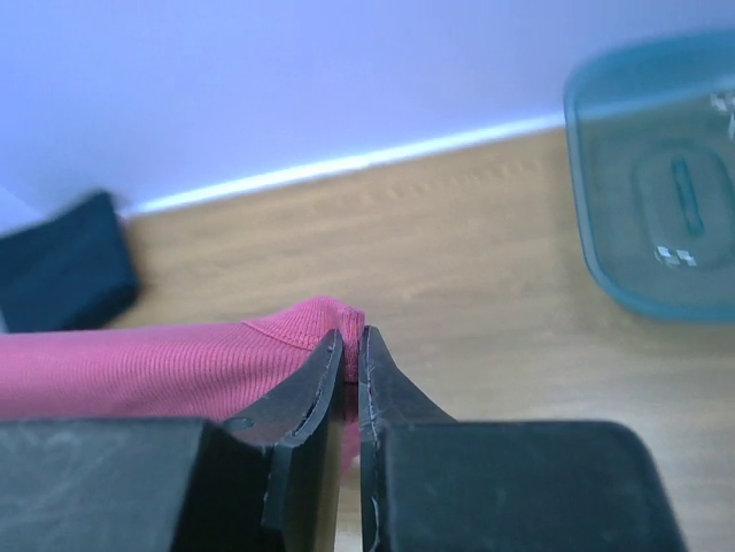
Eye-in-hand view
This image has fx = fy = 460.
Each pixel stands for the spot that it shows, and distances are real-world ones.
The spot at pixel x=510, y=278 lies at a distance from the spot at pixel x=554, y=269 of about 5.0cm.
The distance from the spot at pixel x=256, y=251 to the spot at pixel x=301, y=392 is 62.6cm.
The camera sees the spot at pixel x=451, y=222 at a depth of 60.6cm.
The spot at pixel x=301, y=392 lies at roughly 9.1cm from the camera.
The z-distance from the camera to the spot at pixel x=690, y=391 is 42.8cm.
